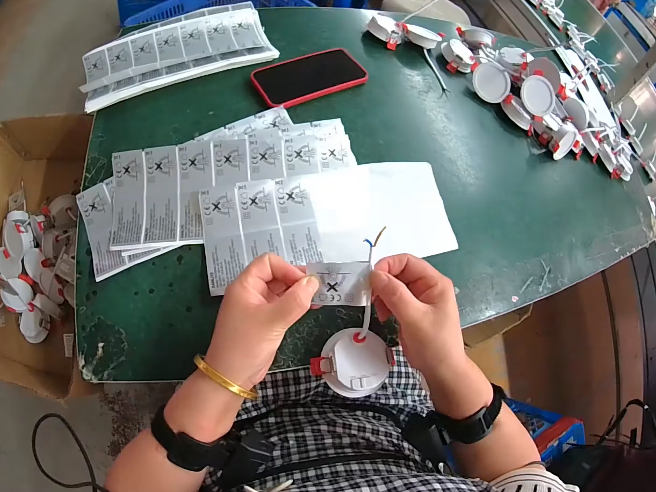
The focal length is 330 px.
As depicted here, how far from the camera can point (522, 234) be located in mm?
426

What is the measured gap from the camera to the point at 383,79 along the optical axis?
0.465m

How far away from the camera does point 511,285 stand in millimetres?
395

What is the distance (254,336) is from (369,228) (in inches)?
7.56

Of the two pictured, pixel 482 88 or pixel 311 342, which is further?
pixel 482 88

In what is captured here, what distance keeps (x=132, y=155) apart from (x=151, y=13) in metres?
1.125

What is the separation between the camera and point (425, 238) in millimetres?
387

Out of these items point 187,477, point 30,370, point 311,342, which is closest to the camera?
point 187,477

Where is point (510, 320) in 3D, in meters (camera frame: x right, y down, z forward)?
(0.605, 0.251, 0.953)

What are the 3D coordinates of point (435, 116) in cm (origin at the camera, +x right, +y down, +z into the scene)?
(16.9, -19.4, 45.9)

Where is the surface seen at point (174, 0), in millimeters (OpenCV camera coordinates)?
(-625, -1028, 988)

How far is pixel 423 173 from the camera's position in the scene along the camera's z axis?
1.371 feet

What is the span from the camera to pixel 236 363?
0.792ft

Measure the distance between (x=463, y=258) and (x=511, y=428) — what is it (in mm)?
217

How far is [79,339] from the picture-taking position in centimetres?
27.8

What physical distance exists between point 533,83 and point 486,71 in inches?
3.62

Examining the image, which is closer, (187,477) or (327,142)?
(187,477)

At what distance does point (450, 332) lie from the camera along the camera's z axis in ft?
0.878

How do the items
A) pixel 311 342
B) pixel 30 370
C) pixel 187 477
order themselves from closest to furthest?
pixel 187 477 < pixel 311 342 < pixel 30 370

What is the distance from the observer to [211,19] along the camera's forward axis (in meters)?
0.423

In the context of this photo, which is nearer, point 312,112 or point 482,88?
point 312,112

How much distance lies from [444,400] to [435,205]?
237 millimetres

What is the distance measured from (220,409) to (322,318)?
14.5 cm
